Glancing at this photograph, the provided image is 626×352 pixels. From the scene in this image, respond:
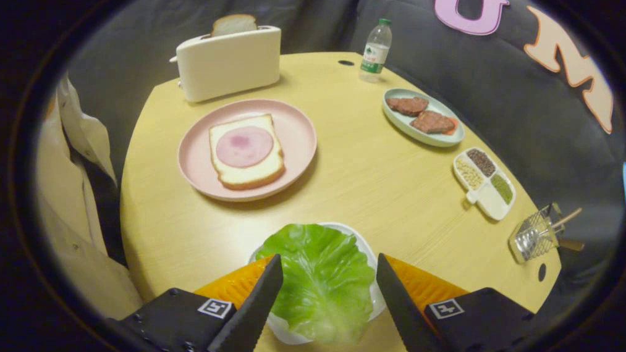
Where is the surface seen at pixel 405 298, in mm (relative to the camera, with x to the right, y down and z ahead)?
(44, 71, 75)

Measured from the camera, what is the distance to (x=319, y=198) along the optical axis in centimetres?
25.6

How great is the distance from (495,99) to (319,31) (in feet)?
2.435

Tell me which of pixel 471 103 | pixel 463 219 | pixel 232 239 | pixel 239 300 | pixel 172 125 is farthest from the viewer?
pixel 471 103

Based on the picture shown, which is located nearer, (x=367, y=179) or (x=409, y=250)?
(x=409, y=250)

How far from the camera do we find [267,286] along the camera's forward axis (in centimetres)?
10.5

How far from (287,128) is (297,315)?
0.284 metres

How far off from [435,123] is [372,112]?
5.48 inches

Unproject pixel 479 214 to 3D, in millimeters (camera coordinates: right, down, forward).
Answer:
(269, 72, 242)

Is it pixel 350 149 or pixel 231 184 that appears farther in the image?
pixel 350 149

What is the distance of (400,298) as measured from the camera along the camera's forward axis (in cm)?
8.1

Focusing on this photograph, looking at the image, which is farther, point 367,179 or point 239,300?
point 367,179

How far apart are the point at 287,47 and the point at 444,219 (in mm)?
897

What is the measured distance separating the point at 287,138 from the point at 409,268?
255 mm

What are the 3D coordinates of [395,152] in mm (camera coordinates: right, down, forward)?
(139, -47, 323)

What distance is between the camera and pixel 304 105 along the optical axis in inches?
15.11

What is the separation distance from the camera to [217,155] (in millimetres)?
251

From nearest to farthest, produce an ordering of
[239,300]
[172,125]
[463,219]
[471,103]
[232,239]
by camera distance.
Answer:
1. [239,300]
2. [232,239]
3. [463,219]
4. [172,125]
5. [471,103]

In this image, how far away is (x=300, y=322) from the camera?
11.4 centimetres

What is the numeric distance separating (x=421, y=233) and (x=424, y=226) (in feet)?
0.046

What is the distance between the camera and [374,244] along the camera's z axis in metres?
0.221

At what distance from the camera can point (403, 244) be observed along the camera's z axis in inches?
8.75

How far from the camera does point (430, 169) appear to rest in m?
0.302
